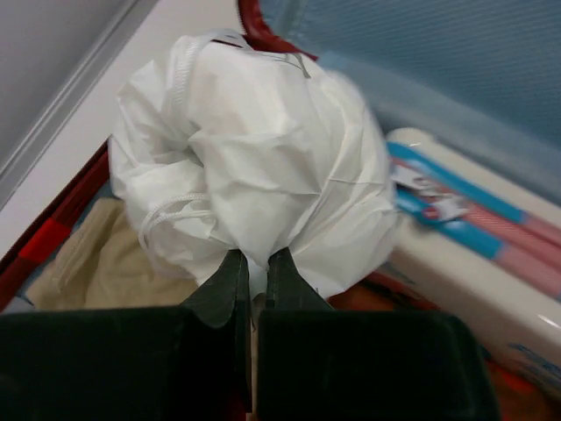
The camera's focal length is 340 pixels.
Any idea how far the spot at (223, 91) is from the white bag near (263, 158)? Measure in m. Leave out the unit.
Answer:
0.028
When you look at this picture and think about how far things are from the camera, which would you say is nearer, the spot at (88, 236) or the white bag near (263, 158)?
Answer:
white bag near (263, 158)
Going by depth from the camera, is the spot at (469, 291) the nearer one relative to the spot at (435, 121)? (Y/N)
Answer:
Y.
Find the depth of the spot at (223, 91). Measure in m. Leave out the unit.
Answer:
0.121
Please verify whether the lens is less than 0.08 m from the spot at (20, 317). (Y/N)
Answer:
Y.
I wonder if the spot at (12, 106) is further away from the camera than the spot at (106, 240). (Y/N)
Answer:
Y.
